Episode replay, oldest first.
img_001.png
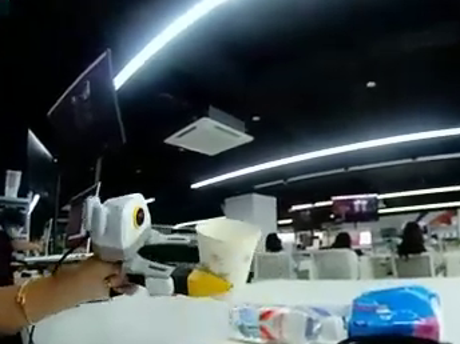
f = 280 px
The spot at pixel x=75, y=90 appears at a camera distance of one hundred three centimetres.
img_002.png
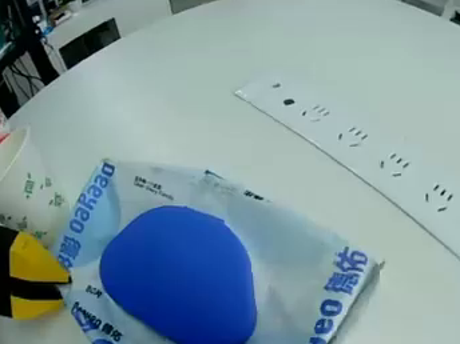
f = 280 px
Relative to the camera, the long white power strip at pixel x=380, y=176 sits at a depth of nineteen centimetres.
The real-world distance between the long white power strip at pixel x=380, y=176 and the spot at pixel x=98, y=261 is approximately twenty-one centimetres.
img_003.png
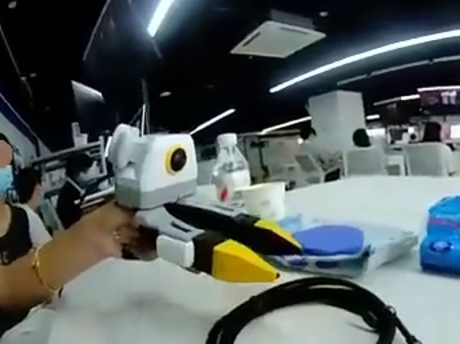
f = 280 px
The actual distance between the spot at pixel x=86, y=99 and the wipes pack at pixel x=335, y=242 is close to one hundred sixty-seven centimetres.
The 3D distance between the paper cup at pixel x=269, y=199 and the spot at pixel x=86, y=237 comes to twenty-six centimetres.
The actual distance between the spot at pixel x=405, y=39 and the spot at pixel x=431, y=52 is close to seventy-seven centimetres.
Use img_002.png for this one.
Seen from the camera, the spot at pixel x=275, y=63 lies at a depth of thirty-three centimetres.
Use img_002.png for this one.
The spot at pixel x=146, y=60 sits forty-two centimetres from the camera.
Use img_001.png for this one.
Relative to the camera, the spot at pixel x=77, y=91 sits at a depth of one hundred three centimetres.
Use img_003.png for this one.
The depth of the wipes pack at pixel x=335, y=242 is thirty-one centimetres.
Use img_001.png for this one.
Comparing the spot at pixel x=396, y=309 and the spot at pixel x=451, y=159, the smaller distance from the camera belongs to the spot at pixel x=396, y=309.
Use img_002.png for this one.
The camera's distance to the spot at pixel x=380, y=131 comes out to twenty-two centimetres.
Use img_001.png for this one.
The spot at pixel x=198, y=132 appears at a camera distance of three hundred ninety-six centimetres.
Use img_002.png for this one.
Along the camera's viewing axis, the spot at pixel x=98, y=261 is eighteen centimetres out.
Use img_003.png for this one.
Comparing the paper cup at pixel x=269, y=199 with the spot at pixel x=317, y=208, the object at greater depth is the spot at pixel x=317, y=208.
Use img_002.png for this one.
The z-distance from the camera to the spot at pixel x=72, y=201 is twenty-three centimetres.
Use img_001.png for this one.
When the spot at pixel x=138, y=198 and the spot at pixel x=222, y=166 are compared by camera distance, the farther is the spot at pixel x=222, y=166.
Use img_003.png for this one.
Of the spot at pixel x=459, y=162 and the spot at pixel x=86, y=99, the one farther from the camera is the spot at pixel x=459, y=162.
